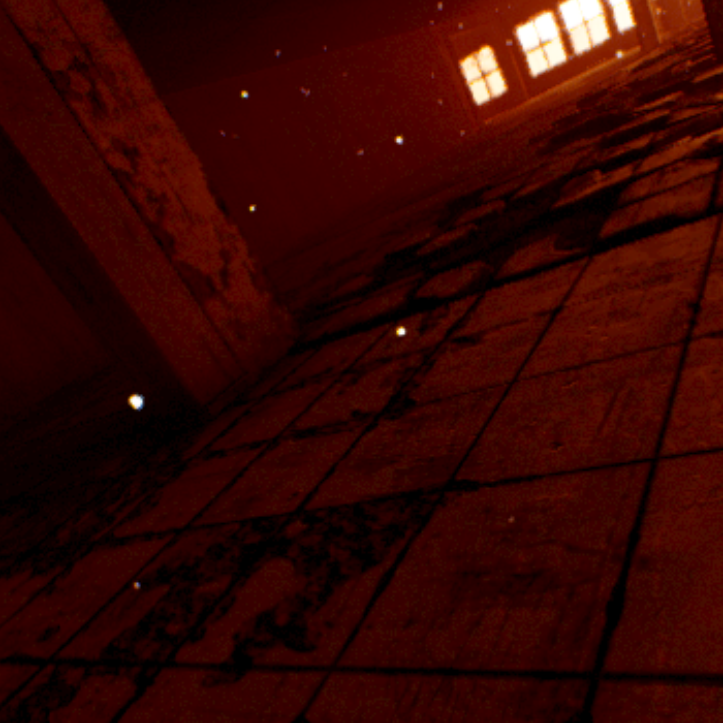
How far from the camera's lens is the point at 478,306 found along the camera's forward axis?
10.0 ft

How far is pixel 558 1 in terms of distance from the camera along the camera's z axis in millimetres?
20179

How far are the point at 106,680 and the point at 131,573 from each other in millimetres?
588

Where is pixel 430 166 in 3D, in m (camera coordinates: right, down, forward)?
(1.64, -4.11, 14.89)

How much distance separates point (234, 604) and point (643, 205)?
263 cm

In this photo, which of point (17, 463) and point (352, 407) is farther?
point (17, 463)

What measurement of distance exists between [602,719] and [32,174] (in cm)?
337

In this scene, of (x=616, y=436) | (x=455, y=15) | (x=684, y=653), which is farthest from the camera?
(x=455, y=15)

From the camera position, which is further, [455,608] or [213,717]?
[213,717]

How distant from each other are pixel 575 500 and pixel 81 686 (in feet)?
4.36

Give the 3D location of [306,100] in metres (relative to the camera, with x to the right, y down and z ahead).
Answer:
(-0.83, -4.67, 13.21)

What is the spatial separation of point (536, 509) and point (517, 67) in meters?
22.7

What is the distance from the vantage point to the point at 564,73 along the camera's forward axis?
2094 cm

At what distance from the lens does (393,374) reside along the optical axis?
277cm

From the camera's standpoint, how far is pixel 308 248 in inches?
416

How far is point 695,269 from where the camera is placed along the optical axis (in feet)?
7.01

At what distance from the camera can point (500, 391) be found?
2.05 metres

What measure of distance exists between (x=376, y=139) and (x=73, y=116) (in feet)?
38.3

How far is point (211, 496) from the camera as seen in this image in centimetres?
254

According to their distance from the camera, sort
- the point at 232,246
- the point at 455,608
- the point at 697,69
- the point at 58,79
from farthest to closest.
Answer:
the point at 697,69
the point at 232,246
the point at 58,79
the point at 455,608

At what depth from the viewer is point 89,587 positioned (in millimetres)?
2334

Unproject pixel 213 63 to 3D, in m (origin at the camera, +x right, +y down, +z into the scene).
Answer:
(-1.86, -3.96, 10.13)

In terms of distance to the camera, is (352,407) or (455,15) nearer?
(352,407)
